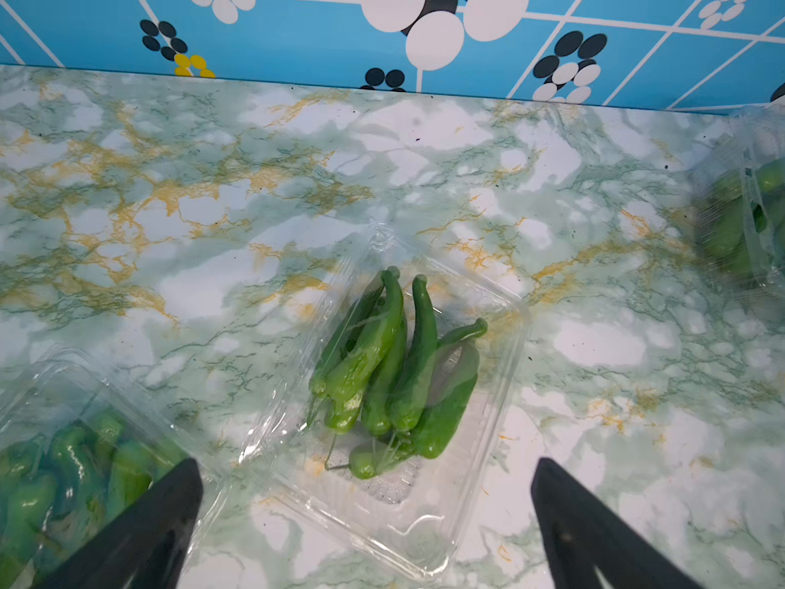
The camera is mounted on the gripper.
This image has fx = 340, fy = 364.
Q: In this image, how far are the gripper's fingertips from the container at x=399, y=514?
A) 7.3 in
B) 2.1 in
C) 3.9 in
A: A)
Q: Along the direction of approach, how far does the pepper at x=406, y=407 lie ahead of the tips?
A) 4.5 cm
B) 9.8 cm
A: B)
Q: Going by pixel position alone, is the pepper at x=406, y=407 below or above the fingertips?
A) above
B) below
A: A)
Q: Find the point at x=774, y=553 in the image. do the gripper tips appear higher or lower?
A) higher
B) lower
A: A)
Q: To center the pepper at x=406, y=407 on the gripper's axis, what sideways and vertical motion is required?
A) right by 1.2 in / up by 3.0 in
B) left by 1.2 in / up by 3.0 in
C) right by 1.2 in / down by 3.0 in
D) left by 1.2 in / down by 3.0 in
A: C)
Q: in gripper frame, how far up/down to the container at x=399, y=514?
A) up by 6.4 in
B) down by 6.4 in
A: B)
